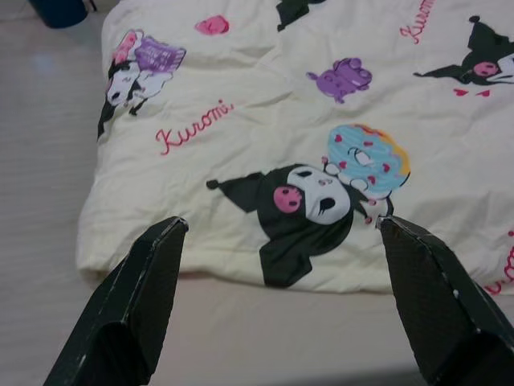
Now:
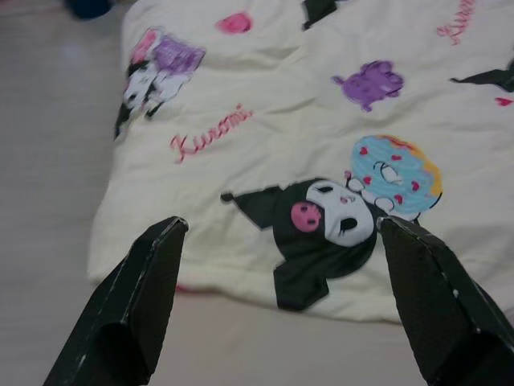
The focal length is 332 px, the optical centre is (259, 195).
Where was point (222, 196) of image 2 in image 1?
[208, 183]
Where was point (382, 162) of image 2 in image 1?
[356, 148]
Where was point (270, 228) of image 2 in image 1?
[254, 211]
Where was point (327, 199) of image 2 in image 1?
[306, 183]
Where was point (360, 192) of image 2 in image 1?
[336, 175]
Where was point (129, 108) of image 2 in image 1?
[113, 106]
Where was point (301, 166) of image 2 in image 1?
[281, 153]
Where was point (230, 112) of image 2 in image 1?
[212, 107]
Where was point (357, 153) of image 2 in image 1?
[333, 141]
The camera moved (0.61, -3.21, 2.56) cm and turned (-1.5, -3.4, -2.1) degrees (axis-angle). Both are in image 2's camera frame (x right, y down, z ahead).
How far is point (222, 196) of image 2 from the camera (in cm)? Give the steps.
Match in image 1: (208, 183)
Lens distortion: small
With the camera's turn undone = (208, 183) rotated by (1.5, 3.4, 2.1) degrees = (229, 173)
Disparity in y = 173 − 196 = -23 px
Pixels from centre = 173 − 195 = -22 px
Depth = (focal length × move down − pixels from centre × move ahead) ÷ disparity = (332 × (-3.21) − (-22) × 2.56) ÷ (-23) = (-1065.72 − (-56.32)) ÷ (-23) = -1009.4 ÷ (-23) = 43.9 cm
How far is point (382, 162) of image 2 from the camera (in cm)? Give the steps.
Match in image 1: (356, 148)
Lens distortion: small
With the camera's turn undone = (356, 148) rotated by (1.5, 3.4, 2.1) degrees = (380, 142)
Disparity in y = 142 − 162 = -20 px
Pixels from centre = 142 − 195 = -53 px
Depth = (focal length × move down − pixels from centre × move ahead) ÷ disparity = (332 × (-3.21) − (-53) × 2.56) ÷ (-20) = (-1065.72 − (-135.68)) ÷ (-20) = -930.04 ÷ (-20) = 46.5 cm
